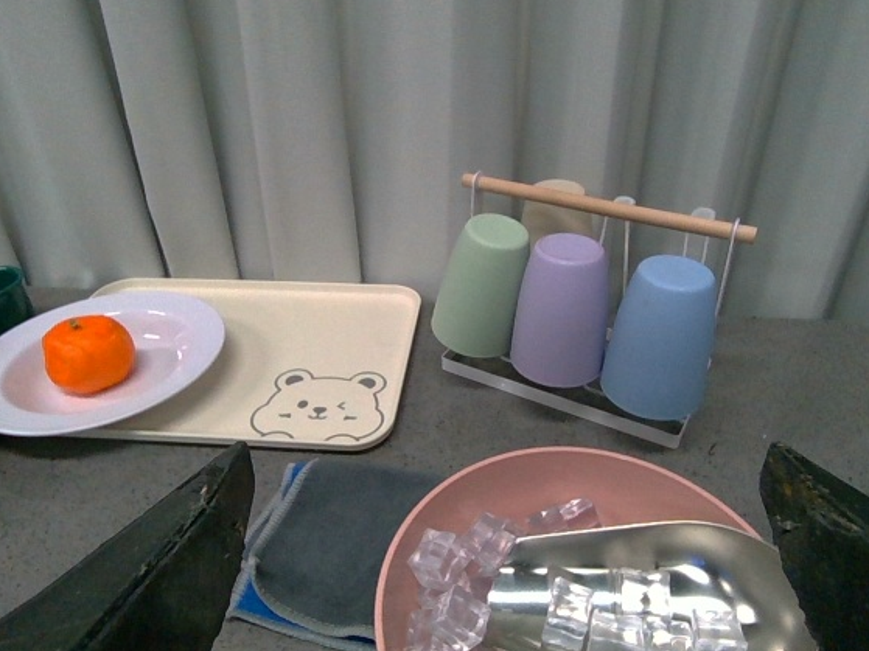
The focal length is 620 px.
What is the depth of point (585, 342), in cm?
48.1
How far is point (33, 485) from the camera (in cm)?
48.1
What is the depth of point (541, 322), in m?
0.480
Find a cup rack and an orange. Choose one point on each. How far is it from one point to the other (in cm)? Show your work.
Cup rack: at (586, 401), depth ≈ 54.7 cm
Orange: at (89, 350), depth ≈ 54.8 cm
Offset across the image ≈ 44.4 cm
Depth offset = 54.8 - 54.7 = 0.1 cm
Distance = √(offset across the image² + depth offset²) = √(44.4² + 0.1²) = 44.4 cm
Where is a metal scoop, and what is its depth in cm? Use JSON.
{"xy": [720, 567], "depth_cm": 29.5}
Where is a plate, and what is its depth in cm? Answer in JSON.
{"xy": [5, 393], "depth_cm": 54.9}
